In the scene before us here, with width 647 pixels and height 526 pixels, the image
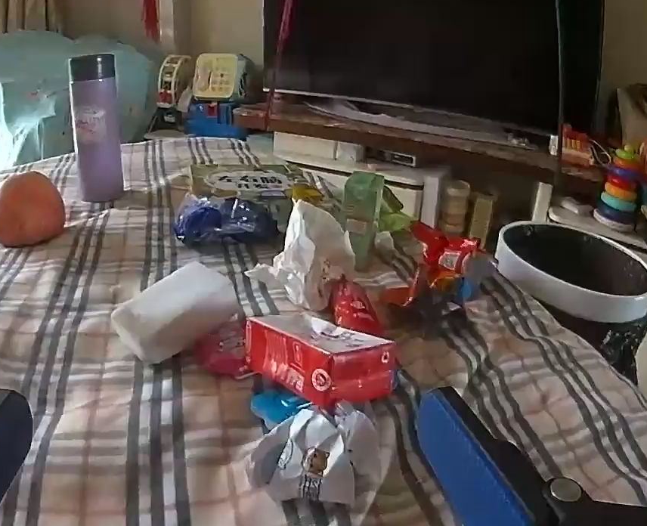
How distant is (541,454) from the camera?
0.275m

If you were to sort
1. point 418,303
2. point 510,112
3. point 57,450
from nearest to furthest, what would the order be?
point 57,450 < point 418,303 < point 510,112

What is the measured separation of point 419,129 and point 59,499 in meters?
1.467

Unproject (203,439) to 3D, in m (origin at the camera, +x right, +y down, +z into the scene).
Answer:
(-0.070, 0.109, 0.264)

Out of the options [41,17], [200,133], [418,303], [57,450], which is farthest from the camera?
[41,17]

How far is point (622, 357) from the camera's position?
1.312 ft

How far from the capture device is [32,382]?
0.277 metres

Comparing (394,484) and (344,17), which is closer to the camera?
(394,484)

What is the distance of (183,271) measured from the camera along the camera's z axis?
360 millimetres

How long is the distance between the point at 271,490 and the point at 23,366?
0.212m

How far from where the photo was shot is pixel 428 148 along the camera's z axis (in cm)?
140.9

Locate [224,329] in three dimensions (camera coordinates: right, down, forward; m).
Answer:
(-0.075, 0.052, 0.351)

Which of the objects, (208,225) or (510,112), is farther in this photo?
(510,112)

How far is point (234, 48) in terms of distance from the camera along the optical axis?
6.229 ft

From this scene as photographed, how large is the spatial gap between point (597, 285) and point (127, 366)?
598mm

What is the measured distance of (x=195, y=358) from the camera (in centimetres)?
33.0

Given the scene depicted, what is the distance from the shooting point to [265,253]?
49.9cm

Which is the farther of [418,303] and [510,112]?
[510,112]

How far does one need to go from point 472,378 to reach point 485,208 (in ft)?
3.969

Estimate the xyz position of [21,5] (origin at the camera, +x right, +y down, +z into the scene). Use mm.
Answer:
(-1580, -1450, 1867)

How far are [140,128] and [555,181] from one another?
1.598 meters

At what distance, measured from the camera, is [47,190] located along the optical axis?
0.464 m

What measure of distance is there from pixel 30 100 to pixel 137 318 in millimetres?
1727
